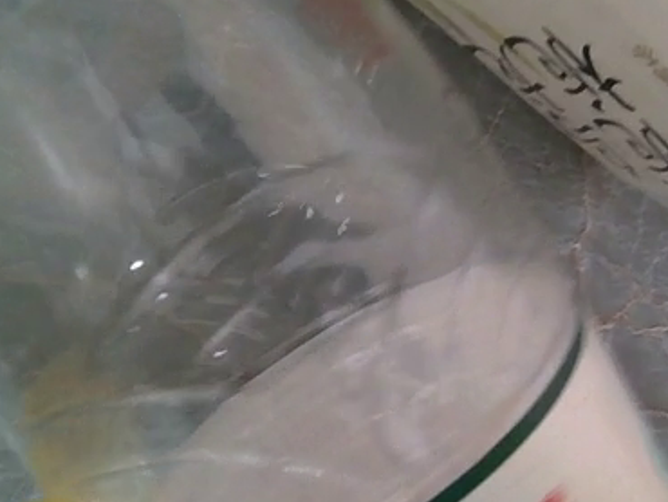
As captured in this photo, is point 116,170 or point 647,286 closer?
point 116,170

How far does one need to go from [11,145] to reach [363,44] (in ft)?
0.18

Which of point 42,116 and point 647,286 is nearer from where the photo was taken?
point 42,116

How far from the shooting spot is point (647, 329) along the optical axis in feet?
0.45

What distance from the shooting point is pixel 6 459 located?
116 mm

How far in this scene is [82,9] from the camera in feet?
0.36

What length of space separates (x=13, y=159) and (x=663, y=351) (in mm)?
122

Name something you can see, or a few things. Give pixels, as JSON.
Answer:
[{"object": "white-labelled bottle", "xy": [629, 42]}]

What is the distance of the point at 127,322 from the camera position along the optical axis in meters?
0.10

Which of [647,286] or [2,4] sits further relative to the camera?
[647,286]

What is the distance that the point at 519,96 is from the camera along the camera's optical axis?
0.12 m

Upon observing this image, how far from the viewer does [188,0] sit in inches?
4.42

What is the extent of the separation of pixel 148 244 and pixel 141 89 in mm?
24

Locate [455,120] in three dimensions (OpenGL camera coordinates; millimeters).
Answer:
(21, 23, -122)

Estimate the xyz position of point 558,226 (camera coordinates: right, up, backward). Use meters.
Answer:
(0.042, 0.005, -0.129)

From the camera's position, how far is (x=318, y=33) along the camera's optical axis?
0.12m

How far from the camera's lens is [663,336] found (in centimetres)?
13.7
